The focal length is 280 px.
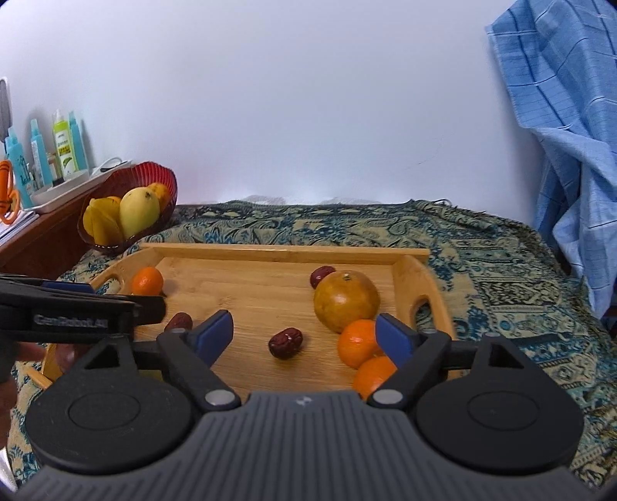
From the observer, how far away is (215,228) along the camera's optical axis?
0.401 m

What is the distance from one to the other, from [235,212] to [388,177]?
31.6 centimetres

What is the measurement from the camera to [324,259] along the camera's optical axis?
32.5 cm

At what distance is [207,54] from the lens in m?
0.501

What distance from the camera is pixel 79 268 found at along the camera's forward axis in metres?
0.406

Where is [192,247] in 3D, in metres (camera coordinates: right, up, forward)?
(-0.146, -0.002, 0.355)

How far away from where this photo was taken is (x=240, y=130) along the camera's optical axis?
22.74 inches

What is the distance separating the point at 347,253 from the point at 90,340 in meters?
0.263

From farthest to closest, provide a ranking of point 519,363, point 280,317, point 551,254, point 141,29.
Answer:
point 141,29 → point 551,254 → point 280,317 → point 519,363

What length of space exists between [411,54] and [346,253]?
425mm

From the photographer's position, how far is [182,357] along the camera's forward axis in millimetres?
73

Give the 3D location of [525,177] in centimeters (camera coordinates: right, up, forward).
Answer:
(49.4, 15.4, 49.4)

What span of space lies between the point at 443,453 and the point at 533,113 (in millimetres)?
581

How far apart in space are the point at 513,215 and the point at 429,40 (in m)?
0.426

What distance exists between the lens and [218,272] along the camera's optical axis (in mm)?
329

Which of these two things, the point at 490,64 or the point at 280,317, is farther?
the point at 490,64

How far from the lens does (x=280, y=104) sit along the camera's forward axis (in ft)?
1.764

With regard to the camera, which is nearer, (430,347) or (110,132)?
(430,347)

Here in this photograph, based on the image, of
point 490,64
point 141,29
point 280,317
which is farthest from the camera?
point 141,29

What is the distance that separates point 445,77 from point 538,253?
0.368 m

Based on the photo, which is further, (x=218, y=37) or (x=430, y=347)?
(x=218, y=37)

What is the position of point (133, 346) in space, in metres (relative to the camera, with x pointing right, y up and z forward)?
(-0.056, -0.033, 0.079)

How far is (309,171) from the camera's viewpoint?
595 mm
